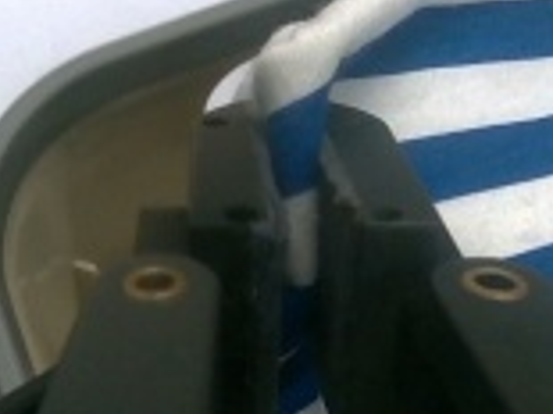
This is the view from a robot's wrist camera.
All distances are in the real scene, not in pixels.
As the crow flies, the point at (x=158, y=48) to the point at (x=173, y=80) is 0.9cm.
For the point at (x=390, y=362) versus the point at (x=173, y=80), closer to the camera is the point at (x=390, y=362).
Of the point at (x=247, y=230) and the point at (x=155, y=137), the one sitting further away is the point at (x=155, y=137).
